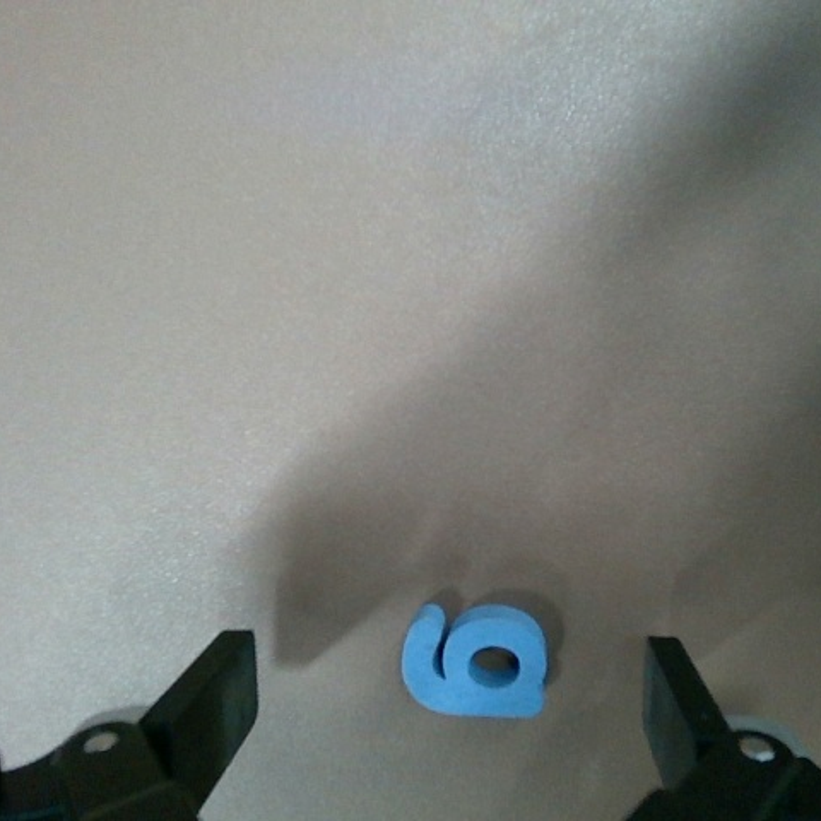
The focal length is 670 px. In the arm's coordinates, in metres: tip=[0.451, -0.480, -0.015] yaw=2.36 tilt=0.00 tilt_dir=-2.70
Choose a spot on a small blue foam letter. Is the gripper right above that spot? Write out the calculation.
Small blue foam letter: pixel (447, 683)
Going straight down, the gripper lands at: (451, 668)
Offset right in the picture ≈ 0.000 m
Offset up in the picture ≈ 0.003 m
Picture right, in the arm's axes = (cos(yaw), sin(yaw)) = (cos(2.36), sin(2.36)) = (-0.710, 0.704)
Picture up, in the arm's axes = (-sin(yaw), cos(yaw)) = (-0.704, -0.710)
Move = offset right × picture right + offset up × picture up = 0.000 × (-0.710, 0.704) + 0.003 × (-0.704, -0.710) = (-0.002, -0.002) m
Goal = tip + move = (0.451, -0.480) + (-0.002, -0.002) = (0.449, -0.482) m
Length of the move = √((-0.002)² + (-0.002)²) = 0.003 m
Lined up (within 0.02 m)? 0.003 < 0.02, so yes
